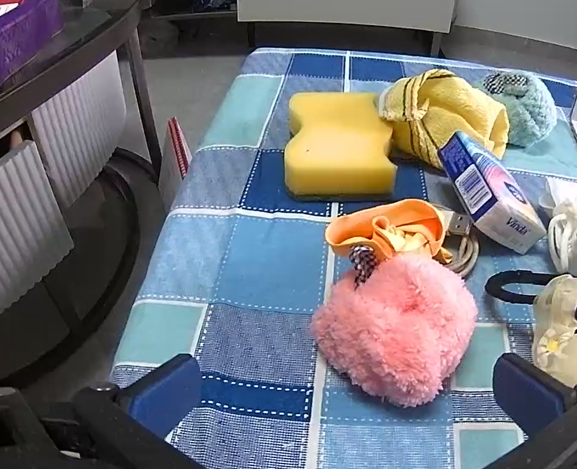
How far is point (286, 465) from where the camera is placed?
0.157 m

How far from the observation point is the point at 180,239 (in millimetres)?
253

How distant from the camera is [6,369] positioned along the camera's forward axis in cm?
56.5

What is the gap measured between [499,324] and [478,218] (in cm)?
5.5

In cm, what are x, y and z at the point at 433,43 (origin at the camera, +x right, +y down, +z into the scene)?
(41.8, -57.8, 123.1)

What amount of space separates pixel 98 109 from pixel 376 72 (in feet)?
1.196

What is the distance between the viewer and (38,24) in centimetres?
37.6

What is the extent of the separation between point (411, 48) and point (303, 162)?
1.313m

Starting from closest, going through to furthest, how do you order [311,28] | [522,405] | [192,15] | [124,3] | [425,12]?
[522,405] → [124,3] → [425,12] → [192,15] → [311,28]

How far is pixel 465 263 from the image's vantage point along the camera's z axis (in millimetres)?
219

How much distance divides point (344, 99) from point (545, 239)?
0.165 metres

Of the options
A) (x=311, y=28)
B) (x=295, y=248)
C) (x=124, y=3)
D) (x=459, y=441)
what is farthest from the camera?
(x=311, y=28)

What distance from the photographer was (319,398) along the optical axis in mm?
178

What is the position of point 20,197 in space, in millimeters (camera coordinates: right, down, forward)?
(-267, -38, 394)

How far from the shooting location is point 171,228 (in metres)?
0.262

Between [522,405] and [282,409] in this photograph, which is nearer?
[522,405]

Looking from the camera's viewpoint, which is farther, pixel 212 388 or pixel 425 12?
pixel 425 12

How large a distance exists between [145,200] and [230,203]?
2.058 ft

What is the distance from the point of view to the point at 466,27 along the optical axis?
1479mm

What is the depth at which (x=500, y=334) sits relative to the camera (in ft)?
0.637

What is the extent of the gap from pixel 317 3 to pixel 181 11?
458 millimetres

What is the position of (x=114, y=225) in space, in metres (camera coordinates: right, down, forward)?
(-0.326, -0.020, 0.807)

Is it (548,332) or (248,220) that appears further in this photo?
(248,220)
